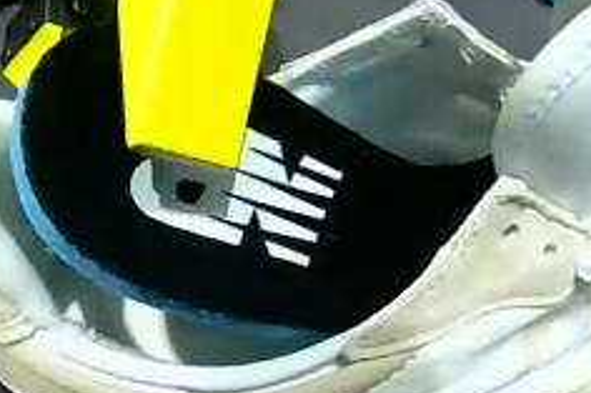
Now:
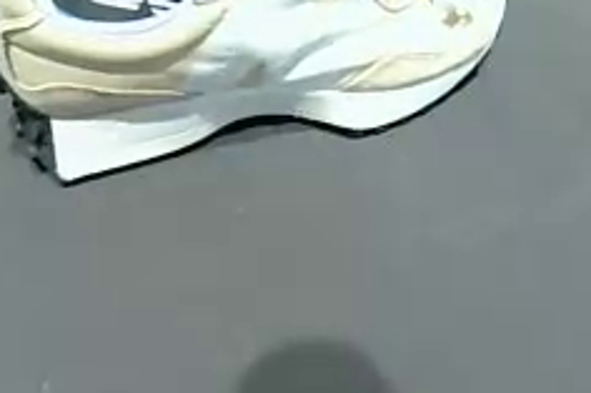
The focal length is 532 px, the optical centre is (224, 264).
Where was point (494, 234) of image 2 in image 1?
out of view
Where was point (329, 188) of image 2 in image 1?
out of view
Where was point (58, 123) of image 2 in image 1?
out of view
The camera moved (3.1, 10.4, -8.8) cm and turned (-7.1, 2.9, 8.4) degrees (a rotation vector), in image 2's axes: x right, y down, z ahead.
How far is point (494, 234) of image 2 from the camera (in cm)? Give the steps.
Match in image 1: out of view, so can't triangulate
Estimated depth: about 25.0 cm
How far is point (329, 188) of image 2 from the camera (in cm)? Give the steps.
Match in image 1: out of view, so can't triangulate
Estimated depth: about 25.9 cm
